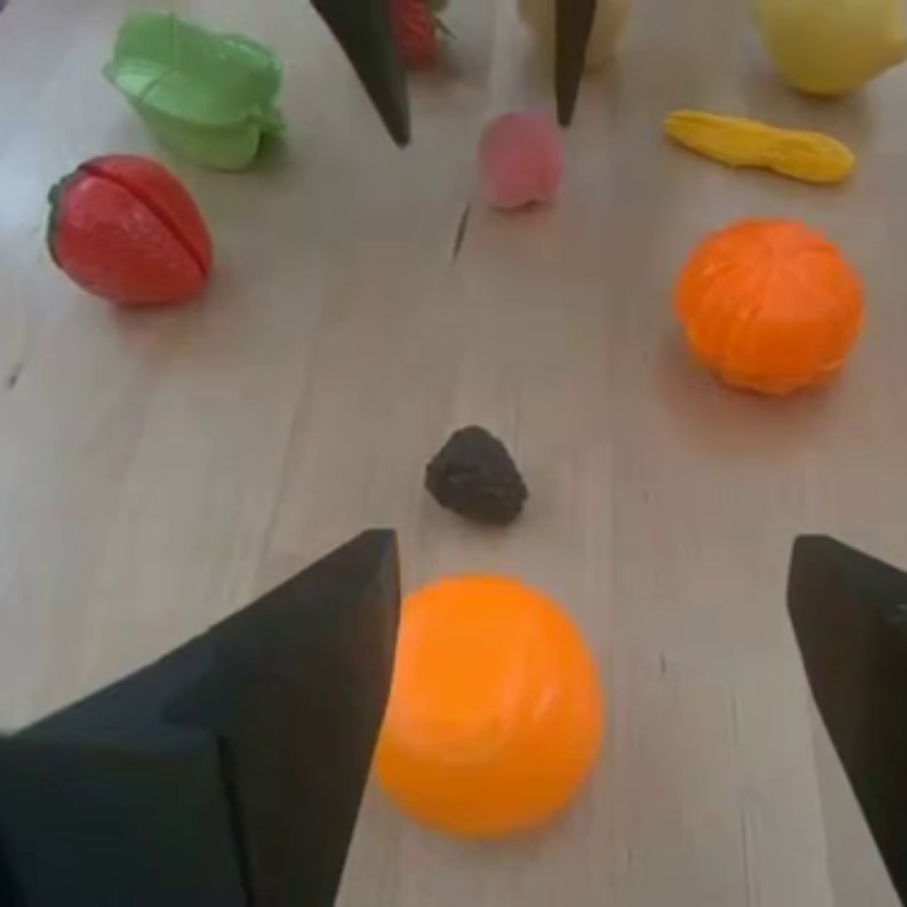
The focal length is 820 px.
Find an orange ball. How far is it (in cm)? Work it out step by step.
Position in the image: (497, 704)
Edge pixels: (473, 834), (517, 584)
Apparent size = sqrt((517 - 473)^2 + (834 - 584)^2) = 254 px
True size ≈ 4.8 cm
Distance from the camera = focal length * true size / apparent size = 820 * 4.8 / 254 = 15.5 cm
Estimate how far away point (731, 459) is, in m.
0.23
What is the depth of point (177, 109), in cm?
28.2
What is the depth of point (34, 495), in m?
0.24
